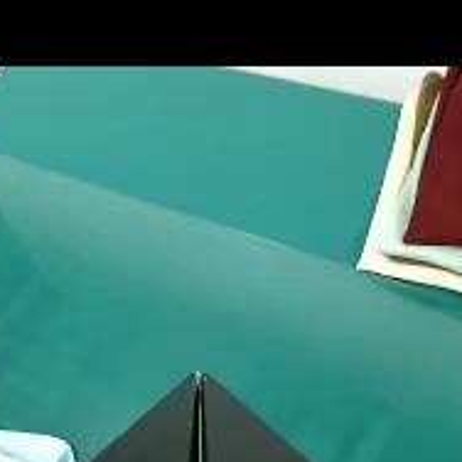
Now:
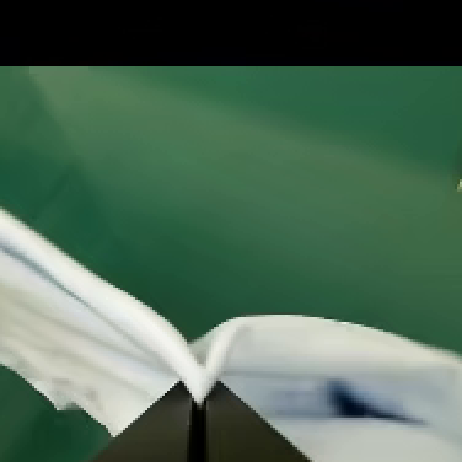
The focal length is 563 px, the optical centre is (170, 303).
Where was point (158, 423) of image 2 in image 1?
on the gripper
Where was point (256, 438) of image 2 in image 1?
on the gripper
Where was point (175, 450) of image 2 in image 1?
on the gripper
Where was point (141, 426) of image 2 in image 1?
on the gripper
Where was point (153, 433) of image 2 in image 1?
on the gripper
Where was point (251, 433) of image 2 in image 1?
on the gripper
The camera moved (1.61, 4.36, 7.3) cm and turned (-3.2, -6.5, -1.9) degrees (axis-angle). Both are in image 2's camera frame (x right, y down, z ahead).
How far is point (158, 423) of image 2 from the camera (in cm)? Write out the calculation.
In image 1: it moves with the camera, so can't triangulate
Estimated depth ~ 12.9 cm
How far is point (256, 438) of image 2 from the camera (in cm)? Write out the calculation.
In image 1: it moves with the camera, so can't triangulate
Estimated depth ~ 12.0 cm
